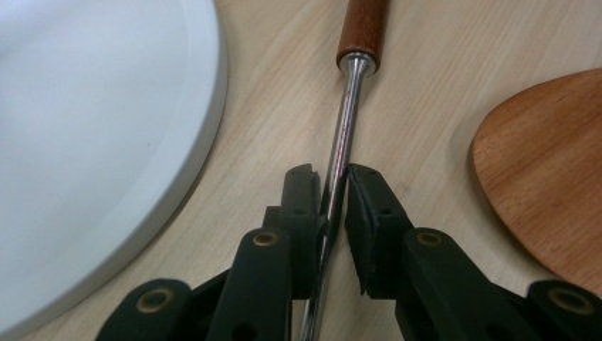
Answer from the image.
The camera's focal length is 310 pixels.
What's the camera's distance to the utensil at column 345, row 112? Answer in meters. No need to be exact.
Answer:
0.10 meters
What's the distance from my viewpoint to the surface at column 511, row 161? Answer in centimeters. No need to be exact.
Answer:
11 centimeters
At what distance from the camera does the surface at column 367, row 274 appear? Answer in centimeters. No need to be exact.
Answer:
7 centimeters
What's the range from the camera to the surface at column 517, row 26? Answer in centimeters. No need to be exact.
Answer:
14 centimeters
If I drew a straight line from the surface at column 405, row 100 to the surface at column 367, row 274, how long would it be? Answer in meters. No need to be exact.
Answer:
0.08 meters
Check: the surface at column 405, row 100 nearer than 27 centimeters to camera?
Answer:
Yes
